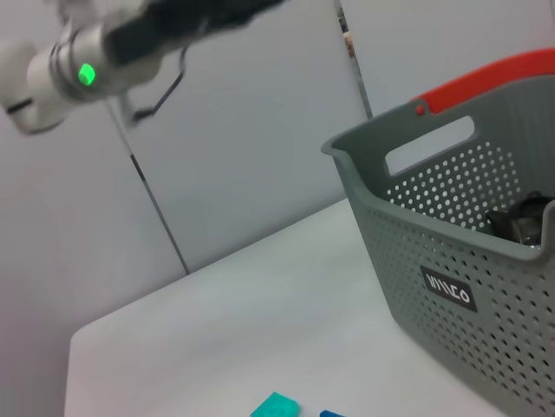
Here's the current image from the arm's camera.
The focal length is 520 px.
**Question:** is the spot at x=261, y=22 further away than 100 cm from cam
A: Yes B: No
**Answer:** B: No

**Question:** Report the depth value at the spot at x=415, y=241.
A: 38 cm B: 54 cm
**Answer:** A: 38 cm

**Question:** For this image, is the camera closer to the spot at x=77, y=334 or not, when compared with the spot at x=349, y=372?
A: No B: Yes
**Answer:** A: No

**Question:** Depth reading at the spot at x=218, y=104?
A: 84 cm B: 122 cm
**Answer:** A: 84 cm

